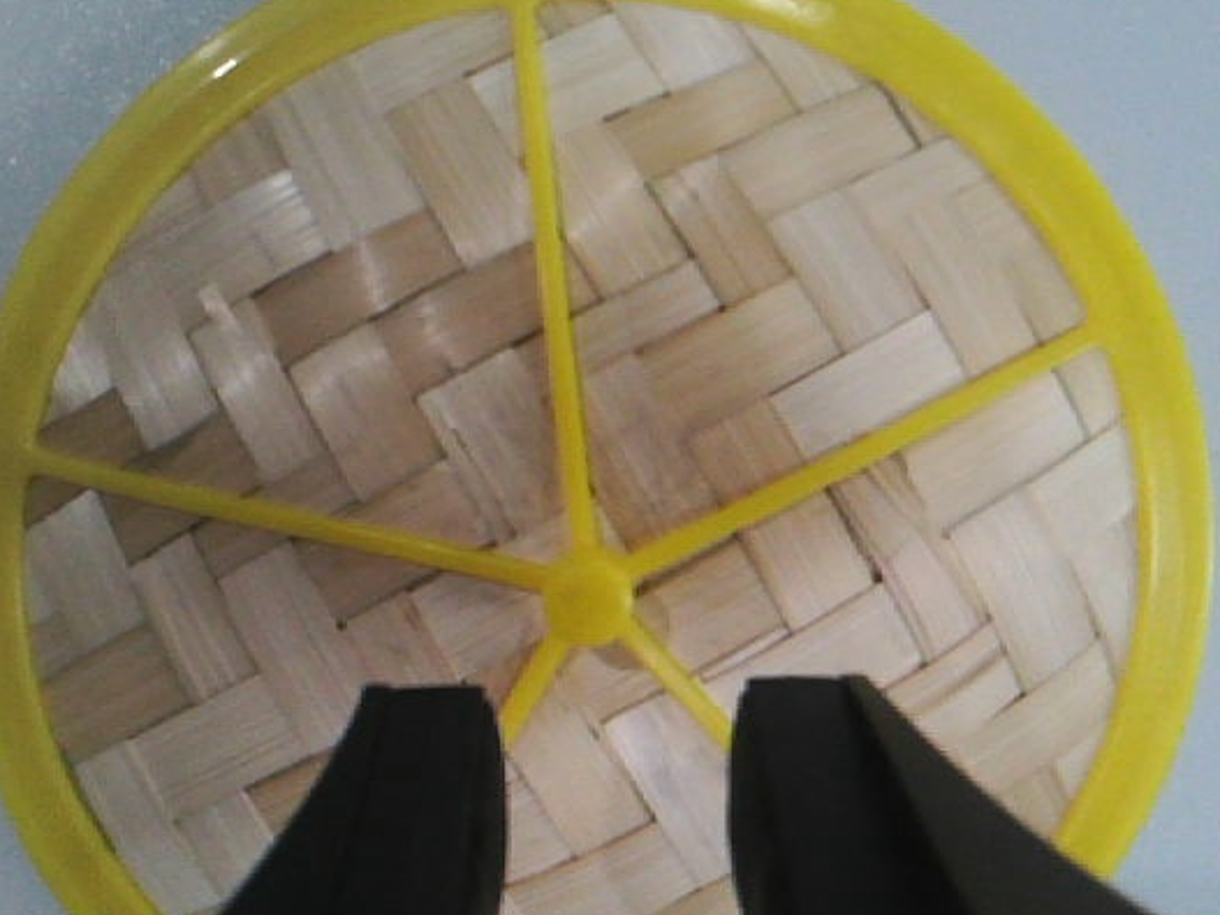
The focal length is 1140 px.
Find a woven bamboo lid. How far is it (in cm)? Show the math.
Position in the image: (584, 355)
Edge pixels: (24, 515), (1154, 515)
Apparent size = 1154 - 24 = 1130 px
True size ≈ 19.4 cm
Distance = focal length × true size / apparent size = 1140 × 19.4 / 1130 = 19.6 cm
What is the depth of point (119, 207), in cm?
19.3
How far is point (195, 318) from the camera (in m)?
0.190
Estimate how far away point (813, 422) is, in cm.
18.4
